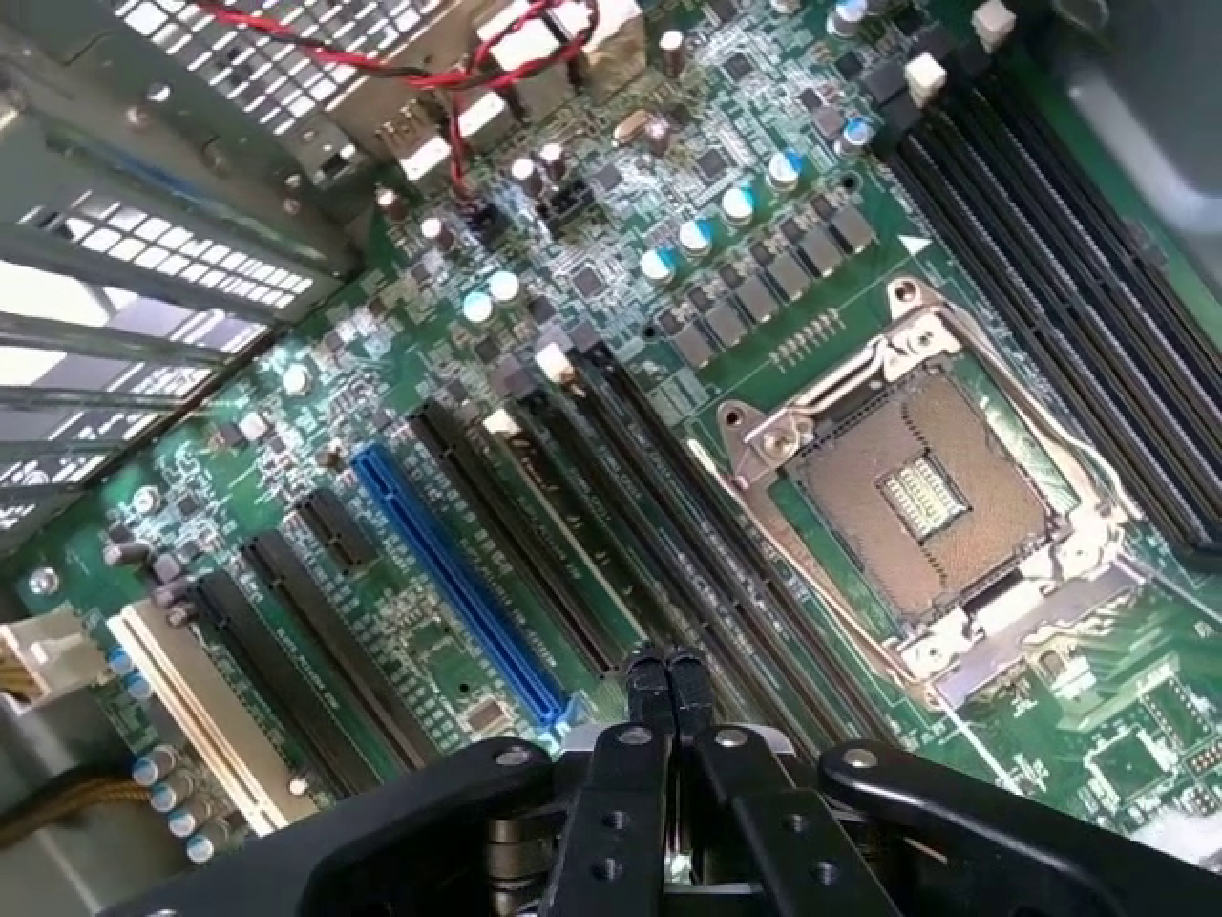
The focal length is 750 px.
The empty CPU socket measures 5cm across.
